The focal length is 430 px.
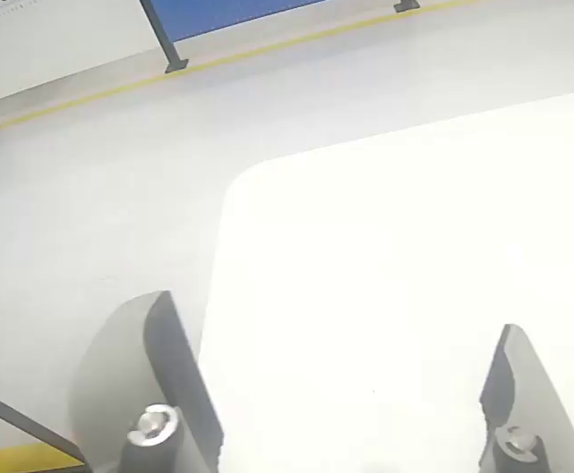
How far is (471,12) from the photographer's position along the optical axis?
2.449m

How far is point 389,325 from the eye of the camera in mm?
295

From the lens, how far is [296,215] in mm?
420

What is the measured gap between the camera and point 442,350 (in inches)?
10.47

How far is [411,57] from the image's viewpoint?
7.360ft

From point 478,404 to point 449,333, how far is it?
56 mm

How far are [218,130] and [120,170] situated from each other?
0.497m

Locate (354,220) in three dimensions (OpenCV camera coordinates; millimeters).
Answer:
(60, -14, 392)

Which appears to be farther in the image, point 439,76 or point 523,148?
point 439,76

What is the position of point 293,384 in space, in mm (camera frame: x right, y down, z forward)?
(3, 100, 284)

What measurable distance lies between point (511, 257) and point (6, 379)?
1604 millimetres

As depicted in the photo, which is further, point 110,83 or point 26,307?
point 110,83

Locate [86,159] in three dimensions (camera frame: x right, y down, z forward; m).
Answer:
(-1.003, -0.373, 2.409)

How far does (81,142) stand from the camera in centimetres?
258.6

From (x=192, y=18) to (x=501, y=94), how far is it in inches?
72.60

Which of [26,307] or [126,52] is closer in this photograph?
[26,307]

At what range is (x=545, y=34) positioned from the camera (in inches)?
80.98

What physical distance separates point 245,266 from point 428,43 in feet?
7.486

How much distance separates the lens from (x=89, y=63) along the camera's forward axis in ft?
9.830

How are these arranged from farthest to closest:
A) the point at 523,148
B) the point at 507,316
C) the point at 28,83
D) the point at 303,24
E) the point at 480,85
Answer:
the point at 28,83 → the point at 303,24 → the point at 480,85 → the point at 523,148 → the point at 507,316

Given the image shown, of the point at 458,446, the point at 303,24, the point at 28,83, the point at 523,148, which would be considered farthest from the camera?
the point at 28,83

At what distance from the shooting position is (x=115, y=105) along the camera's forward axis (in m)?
2.836

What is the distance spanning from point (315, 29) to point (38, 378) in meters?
2.395
